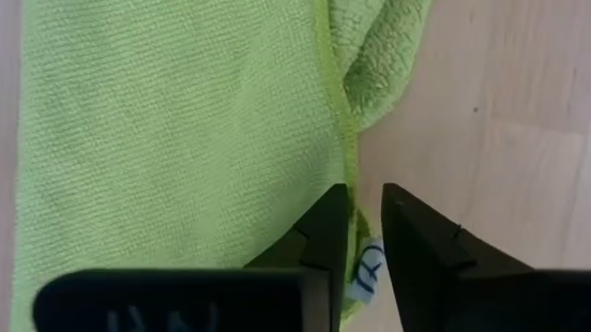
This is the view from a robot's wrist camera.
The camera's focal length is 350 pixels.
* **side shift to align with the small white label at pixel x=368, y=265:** right by 3 mm
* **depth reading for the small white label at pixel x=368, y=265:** 124 mm
